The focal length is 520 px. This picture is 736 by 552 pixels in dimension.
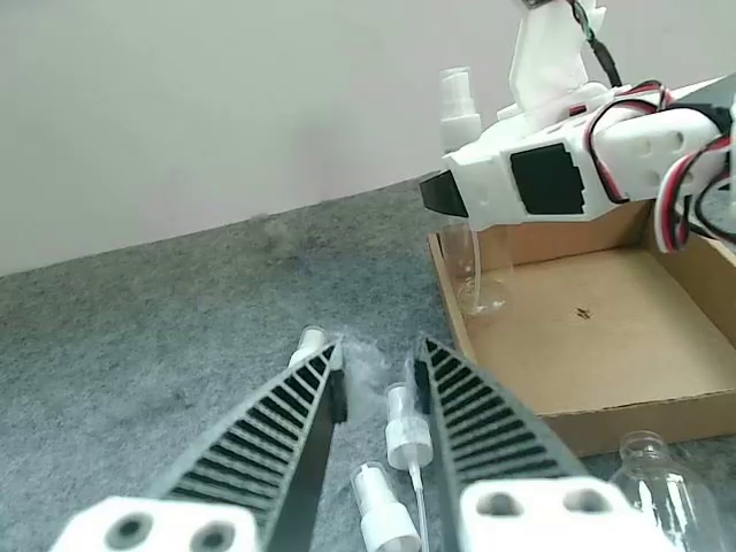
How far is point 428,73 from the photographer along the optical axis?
1.416ft

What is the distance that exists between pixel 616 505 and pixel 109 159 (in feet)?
1.469

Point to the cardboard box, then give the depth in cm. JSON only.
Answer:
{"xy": [621, 420], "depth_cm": 23.0}

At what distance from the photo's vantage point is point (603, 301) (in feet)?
1.061

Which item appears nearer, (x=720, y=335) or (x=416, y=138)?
(x=720, y=335)

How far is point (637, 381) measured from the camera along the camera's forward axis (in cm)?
27.6

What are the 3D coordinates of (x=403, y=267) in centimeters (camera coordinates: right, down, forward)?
(2.7, -0.6, 38.4)

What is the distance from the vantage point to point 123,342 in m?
0.366

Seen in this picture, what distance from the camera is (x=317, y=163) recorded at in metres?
0.457

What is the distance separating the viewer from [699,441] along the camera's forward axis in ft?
0.808

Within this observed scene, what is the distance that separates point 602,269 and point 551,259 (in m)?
0.032

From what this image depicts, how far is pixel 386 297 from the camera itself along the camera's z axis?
14.19 inches

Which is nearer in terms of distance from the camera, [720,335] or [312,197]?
[720,335]

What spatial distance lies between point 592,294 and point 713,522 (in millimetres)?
145

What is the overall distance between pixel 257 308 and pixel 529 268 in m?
0.193

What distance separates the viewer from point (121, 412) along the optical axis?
0.316 m

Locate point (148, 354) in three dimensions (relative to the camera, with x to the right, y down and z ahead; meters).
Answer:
(-0.146, 0.053, 0.352)

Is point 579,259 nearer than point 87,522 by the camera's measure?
No
